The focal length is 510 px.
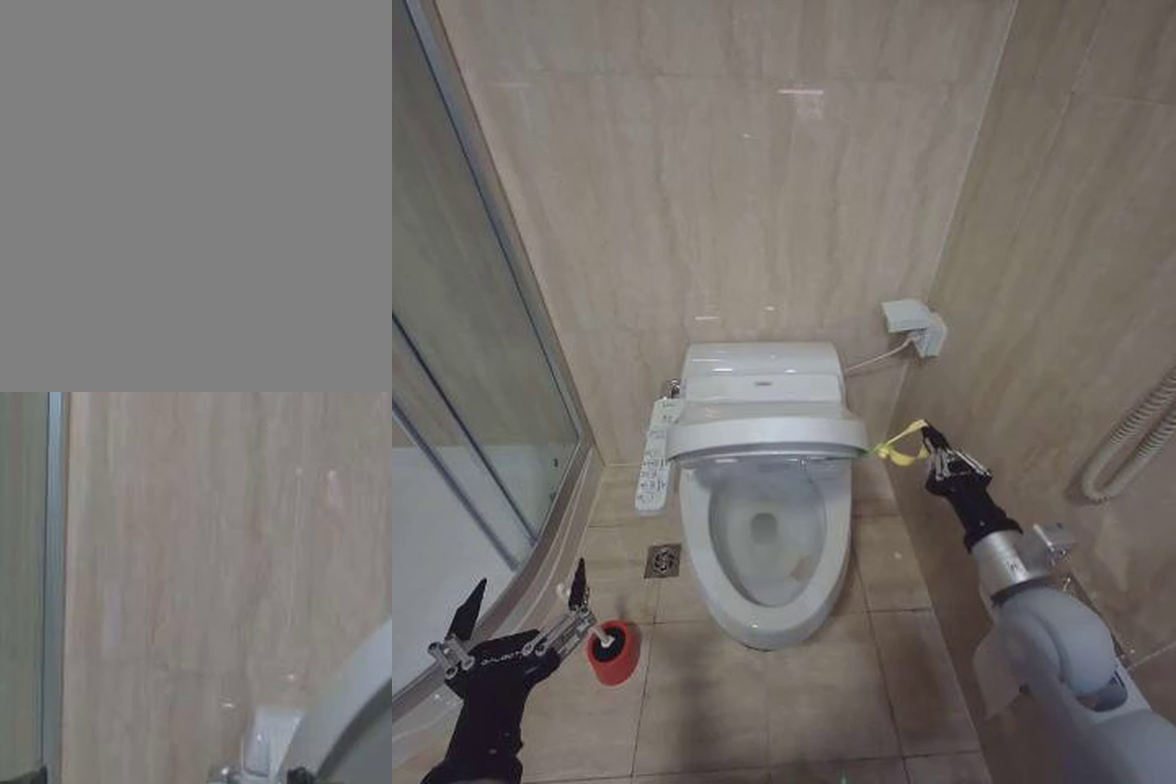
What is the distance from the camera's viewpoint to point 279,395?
918 mm

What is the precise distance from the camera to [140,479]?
938 mm

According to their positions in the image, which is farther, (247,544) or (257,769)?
(247,544)

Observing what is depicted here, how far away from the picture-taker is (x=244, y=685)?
0.932m

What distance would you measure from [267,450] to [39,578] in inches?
17.77

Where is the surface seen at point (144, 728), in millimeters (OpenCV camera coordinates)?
(-103, 202, 939)

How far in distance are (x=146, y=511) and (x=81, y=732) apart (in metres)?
0.341

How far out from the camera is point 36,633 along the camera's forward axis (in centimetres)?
91.7

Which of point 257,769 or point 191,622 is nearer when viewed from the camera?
point 257,769

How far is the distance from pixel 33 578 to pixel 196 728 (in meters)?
0.368

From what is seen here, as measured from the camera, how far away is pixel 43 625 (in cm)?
93.4

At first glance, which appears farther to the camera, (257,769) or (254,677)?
(254,677)

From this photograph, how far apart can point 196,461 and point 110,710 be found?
386 mm

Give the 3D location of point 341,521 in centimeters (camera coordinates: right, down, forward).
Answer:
(25.1, -8.7, 92.0)

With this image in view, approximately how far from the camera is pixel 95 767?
3.095 ft

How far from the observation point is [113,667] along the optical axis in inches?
37.15

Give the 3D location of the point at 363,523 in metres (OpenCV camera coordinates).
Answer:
(0.288, -0.084, 0.918)

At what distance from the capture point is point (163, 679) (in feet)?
3.074

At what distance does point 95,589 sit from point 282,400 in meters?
0.427

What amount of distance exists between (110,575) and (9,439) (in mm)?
260

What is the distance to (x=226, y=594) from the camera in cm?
93.1
